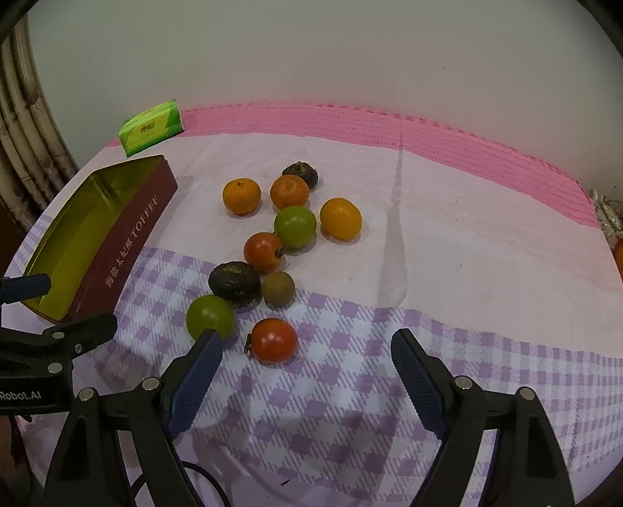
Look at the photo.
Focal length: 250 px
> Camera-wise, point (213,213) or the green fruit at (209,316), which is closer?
green fruit at (209,316)
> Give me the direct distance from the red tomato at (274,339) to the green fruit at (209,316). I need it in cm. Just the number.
4.6
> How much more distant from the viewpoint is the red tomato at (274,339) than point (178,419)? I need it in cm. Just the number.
9.0
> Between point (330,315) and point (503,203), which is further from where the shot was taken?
point (503,203)
